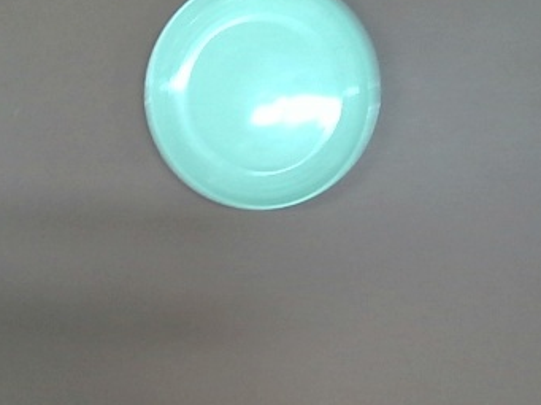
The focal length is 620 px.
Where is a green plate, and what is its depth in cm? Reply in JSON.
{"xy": [262, 88], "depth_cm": 54.6}
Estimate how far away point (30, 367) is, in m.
0.597
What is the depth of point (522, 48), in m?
0.541
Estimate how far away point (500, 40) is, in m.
0.540
